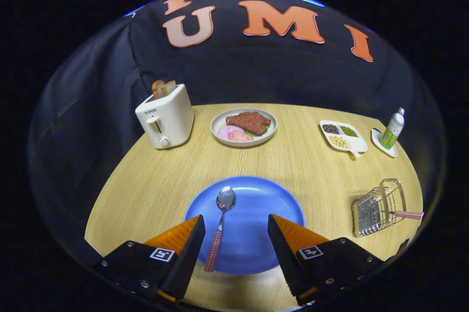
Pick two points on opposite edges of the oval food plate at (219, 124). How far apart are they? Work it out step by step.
Physical size ≈ 20.5 cm
Edge pixels: (210, 127), (276, 127)
Size in pixels = 276 − 210 = 66 px
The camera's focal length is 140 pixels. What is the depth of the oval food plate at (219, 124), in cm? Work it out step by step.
Distance from the camera = focal length × physical size / size in pixels = 140 × 20.5 / 66 = 43.5 cm
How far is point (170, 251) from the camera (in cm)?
6.8
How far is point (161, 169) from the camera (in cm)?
36.3
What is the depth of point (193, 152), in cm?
39.7
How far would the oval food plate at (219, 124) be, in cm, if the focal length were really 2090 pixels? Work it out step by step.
Distance from the camera = focal length × physical size / size in pixels = 2090 × 20.5 / 66 = 649.2 cm
